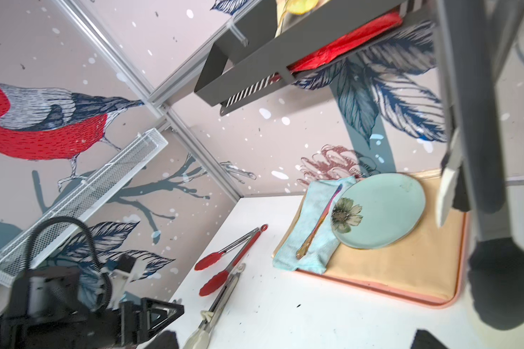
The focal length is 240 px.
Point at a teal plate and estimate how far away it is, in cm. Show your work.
Pixel: (377, 211)
Edge pixels: (332, 230), (423, 192)
Size in pixels = sqrt((423 - 332)^2 + (230 - 192)^2) = 99 px
Real size ≈ 19.5 cm
Depth = focal length * real size / size in pixels = 240 * 19.5 / 99 = 47.3 cm
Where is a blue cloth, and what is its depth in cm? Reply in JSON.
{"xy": [323, 187], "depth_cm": 65.6}
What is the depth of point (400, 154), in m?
0.54
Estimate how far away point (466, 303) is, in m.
0.34
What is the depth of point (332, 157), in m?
0.64
